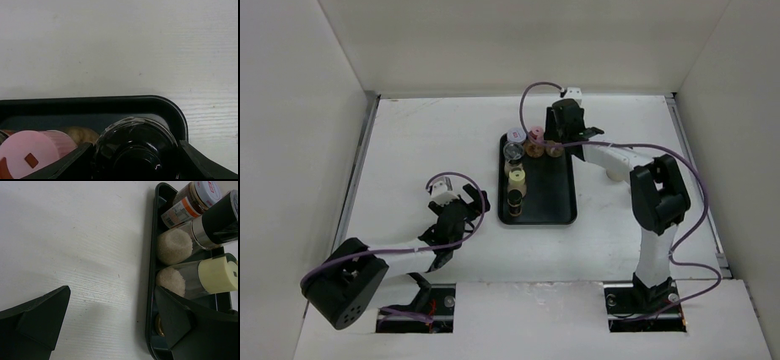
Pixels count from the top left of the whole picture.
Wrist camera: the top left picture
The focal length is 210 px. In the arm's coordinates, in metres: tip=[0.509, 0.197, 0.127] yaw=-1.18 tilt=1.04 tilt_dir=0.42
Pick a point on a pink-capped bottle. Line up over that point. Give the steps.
Pink-capped bottle: pixel (26, 155)
Where the gripper would land: (135, 146)
Error right in the image ≈ -0.072 m
Error up in the image ≈ -0.005 m
Image right, in the arm's axes = (cos(yaw), sin(yaw)) = (cos(-1.18), sin(-1.18)) = (0.381, -0.925)
Image up, in the arm's axes = (-sin(yaw), cos(yaw)) = (0.925, 0.381)
Move = error right · image right + error up · image up = -0.072 · (0.381, -0.925) + (-0.005) · (0.925, 0.381) = (-0.032, 0.065) m
New position = tip + move = (0.509, 0.197) + (-0.032, 0.065) = (0.477, 0.262) m
Distance to move = √((-0.032)² + 0.065²) = 0.072 m
Lined up already (within 0.02 m)? 0.072 ≥ 0.02, so no
